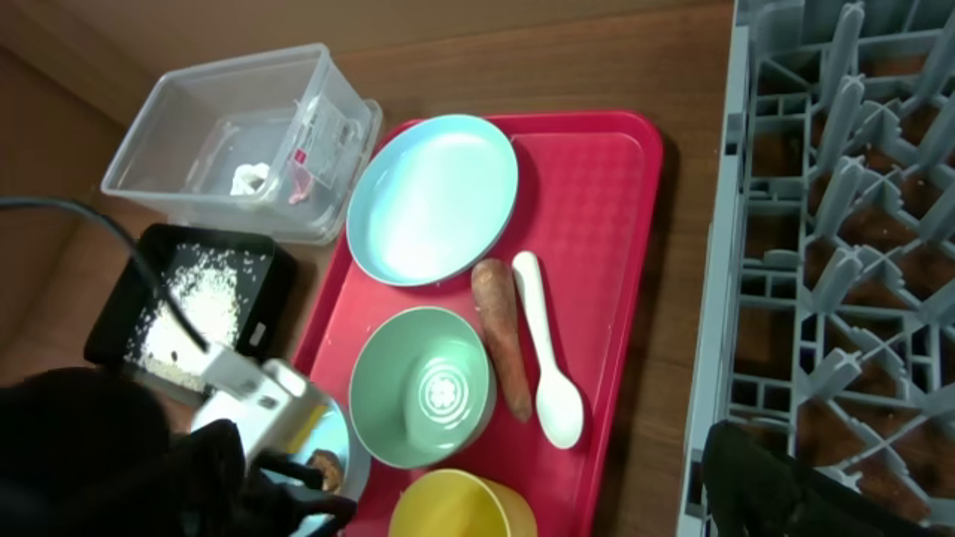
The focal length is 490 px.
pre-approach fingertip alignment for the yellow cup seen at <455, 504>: Left: 12 mm, then down: 204 mm
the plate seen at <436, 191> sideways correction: Left: 39 mm
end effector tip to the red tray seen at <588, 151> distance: 373 mm
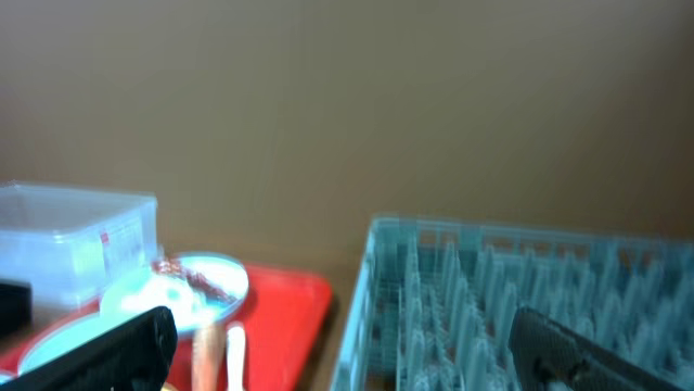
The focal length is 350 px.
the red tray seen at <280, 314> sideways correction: Left: 86 mm
